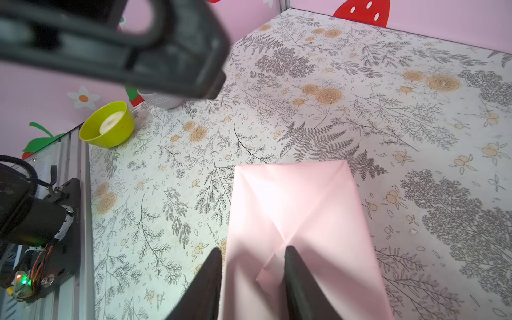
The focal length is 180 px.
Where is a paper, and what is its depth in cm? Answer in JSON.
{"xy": [296, 204], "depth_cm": 10.7}
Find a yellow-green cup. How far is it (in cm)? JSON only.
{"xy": [116, 136], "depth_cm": 38.6}
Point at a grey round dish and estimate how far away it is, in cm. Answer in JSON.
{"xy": [162, 100], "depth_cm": 39.4}
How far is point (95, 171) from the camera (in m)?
0.387
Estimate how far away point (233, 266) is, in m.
0.096
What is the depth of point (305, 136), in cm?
30.2
